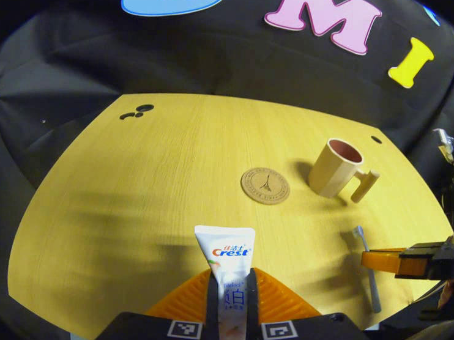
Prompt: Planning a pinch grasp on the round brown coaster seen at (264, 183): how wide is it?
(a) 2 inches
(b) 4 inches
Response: b

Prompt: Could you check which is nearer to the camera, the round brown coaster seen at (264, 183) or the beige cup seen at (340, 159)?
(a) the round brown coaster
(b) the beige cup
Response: b

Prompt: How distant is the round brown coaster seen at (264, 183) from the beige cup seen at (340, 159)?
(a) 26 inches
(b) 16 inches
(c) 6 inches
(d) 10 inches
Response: c

